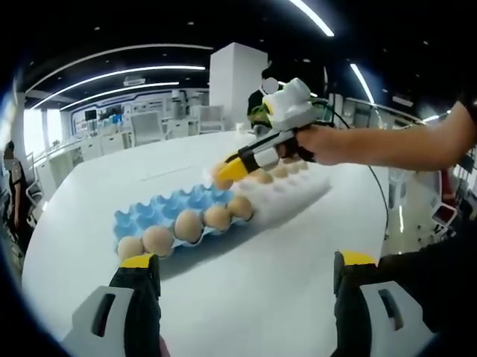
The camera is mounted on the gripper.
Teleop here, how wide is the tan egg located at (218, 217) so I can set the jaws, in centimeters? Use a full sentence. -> Width-wise, the tan egg located at (218, 217) comes in at 4.1 centimeters.
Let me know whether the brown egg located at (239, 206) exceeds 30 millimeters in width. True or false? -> True
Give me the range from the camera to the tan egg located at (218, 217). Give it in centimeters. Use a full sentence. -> The tan egg located at (218, 217) lies at roughly 22.1 centimeters from the camera.
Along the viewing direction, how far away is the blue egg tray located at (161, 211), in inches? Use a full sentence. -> The blue egg tray located at (161, 211) has a depth from the camera of 9.4 inches.
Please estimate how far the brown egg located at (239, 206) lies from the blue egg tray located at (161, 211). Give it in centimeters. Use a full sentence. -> Measured point to point, the brown egg located at (239, 206) and the blue egg tray located at (161, 211) are 13.4 centimeters apart.
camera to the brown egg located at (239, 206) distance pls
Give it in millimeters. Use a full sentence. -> The brown egg located at (239, 206) is at a depth of 246 millimeters.
